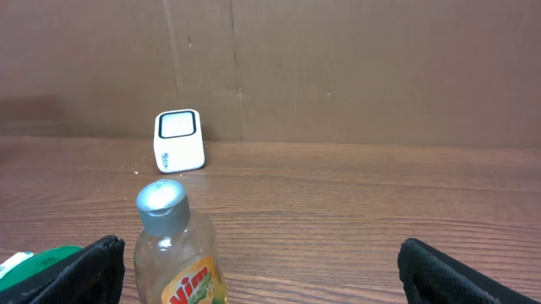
The width across the white barcode scanner works out to 86 mm.
The distance separating the white barcode scanner near column 179, row 152 and the bottle near column 179, row 279 is roughly 359 mm.
The camera sees the white barcode scanner at a depth of 511 mm.
